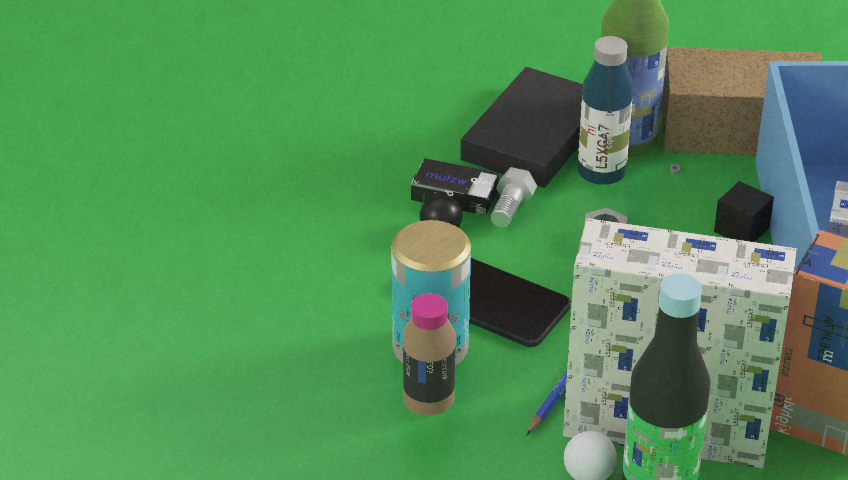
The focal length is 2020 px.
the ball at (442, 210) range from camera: 185 centimetres
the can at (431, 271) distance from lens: 166 centimetres
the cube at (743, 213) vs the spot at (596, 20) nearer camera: the cube at (743, 213)
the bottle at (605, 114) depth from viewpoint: 188 centimetres
